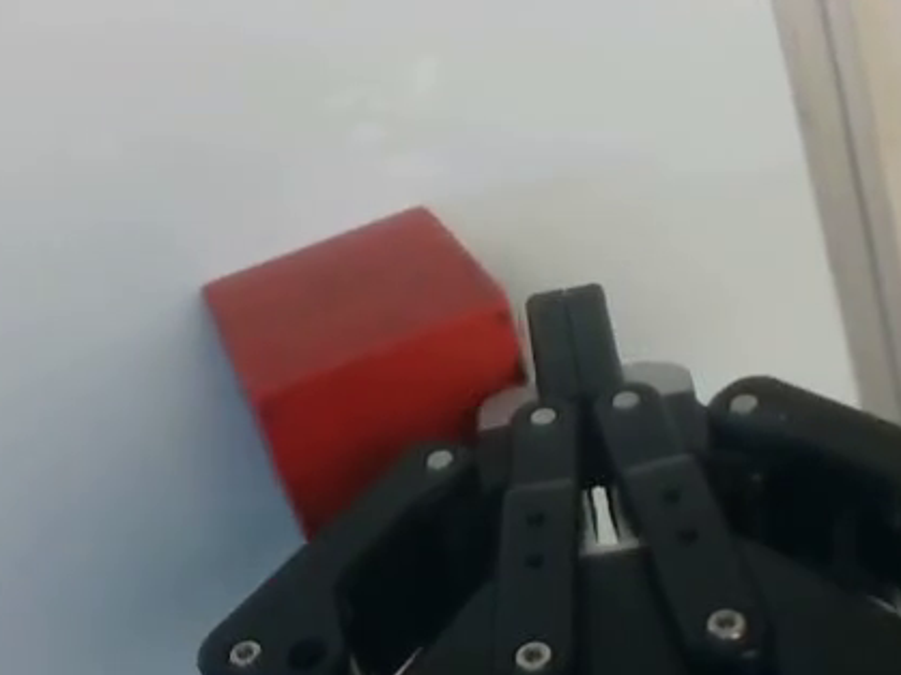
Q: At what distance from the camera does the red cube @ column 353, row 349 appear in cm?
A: 22.3 cm.
